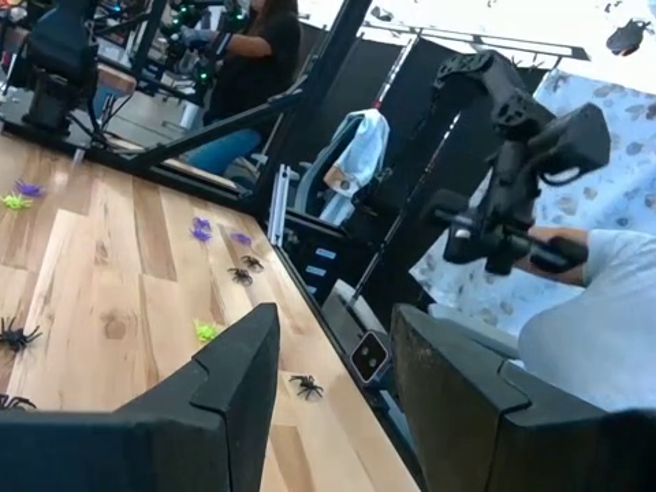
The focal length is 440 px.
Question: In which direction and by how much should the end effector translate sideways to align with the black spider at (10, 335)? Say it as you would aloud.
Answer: nine inches to the left

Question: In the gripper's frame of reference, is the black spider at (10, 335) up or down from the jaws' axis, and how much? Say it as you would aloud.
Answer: four inches down

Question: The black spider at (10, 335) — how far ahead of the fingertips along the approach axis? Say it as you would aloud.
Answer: seven inches

